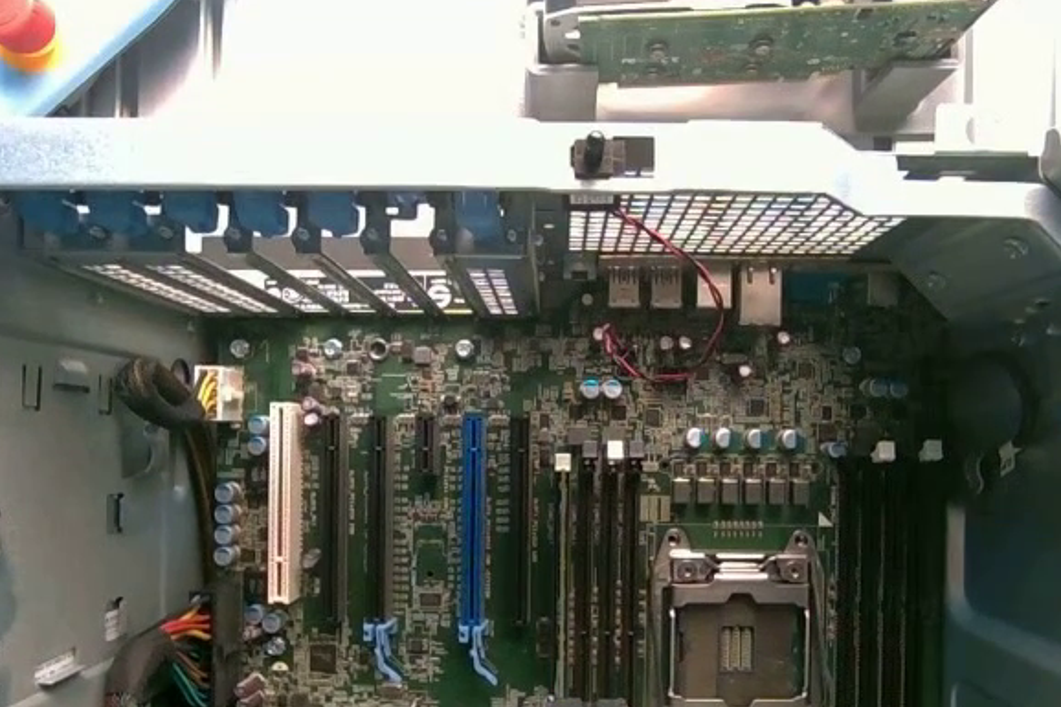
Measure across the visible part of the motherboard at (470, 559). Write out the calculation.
Actual size ≈ 31.4 cm
Opposite edges: (219, 564), (933, 551)
Apparent size = √((933 − 219)² + (564 − 551)²) = 714 px
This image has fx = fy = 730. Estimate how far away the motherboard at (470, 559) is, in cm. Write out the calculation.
Distance = focal length × actual size / apparent size = 730 × 31.4 / 714 = 32.1 cm
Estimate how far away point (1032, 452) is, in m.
0.264
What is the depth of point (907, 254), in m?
0.259
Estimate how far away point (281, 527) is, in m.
0.307
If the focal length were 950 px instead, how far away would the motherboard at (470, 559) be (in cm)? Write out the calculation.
Distance = focal length × actual size / apparent size = 950 × 31.4 / 714 = 41.8 cm
